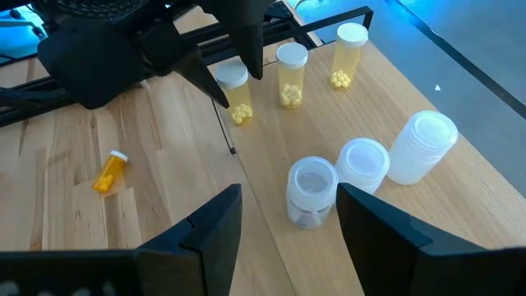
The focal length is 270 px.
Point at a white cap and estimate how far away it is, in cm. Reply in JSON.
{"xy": [291, 53], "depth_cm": 22.6}
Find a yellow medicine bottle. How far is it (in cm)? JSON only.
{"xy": [353, 35], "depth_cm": 23.3}
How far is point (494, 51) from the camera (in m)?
1.670
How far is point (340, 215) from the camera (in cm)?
10.0
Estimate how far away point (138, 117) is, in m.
0.469
